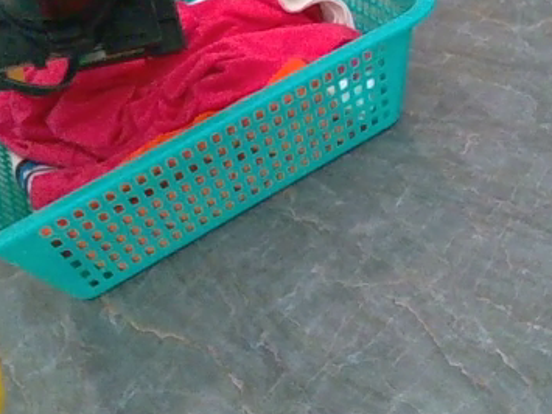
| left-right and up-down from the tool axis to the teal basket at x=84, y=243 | left by 0.136 meters / down by 0.156 meters |
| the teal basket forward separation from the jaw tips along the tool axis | 0.246 meters |
